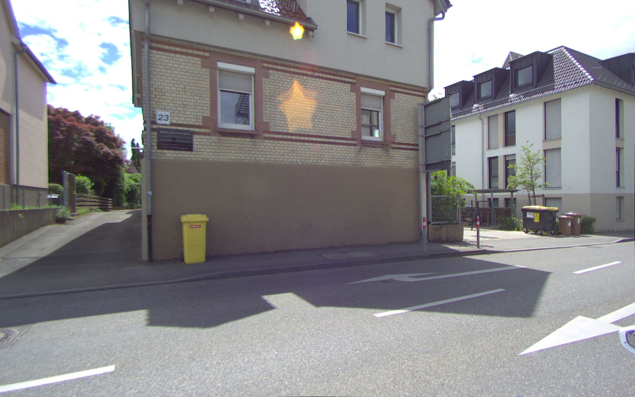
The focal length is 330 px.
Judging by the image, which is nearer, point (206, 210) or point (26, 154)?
point (206, 210)

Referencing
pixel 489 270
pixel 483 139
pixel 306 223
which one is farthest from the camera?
pixel 483 139

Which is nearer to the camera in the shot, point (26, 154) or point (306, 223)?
point (306, 223)

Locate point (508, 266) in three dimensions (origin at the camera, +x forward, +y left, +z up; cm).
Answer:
(754, -438, -146)

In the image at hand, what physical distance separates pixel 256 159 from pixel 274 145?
2.19ft

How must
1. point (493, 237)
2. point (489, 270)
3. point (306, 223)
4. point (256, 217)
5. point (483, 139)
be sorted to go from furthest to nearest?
point (483, 139) → point (493, 237) → point (306, 223) → point (256, 217) → point (489, 270)

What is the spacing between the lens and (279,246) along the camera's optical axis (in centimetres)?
903

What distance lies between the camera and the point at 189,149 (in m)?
8.01

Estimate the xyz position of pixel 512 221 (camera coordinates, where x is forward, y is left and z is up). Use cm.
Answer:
(1826, -1080, -110)

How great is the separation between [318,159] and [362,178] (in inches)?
64.1

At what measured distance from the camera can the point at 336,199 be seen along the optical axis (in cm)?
986

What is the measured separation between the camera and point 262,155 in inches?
349

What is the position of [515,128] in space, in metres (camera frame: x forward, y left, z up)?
(21.58, -12.95, 4.61)

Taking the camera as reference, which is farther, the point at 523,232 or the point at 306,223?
the point at 523,232

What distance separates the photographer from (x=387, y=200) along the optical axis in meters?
10.8

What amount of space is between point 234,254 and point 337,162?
4.03 meters

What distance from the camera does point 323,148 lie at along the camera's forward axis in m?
9.75

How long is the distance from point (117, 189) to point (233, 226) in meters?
32.7

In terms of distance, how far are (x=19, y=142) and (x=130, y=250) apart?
1093 centimetres

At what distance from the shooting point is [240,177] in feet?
27.9

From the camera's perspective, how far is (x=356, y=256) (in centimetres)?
803

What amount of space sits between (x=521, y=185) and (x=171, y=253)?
21587mm

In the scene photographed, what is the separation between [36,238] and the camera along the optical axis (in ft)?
29.9
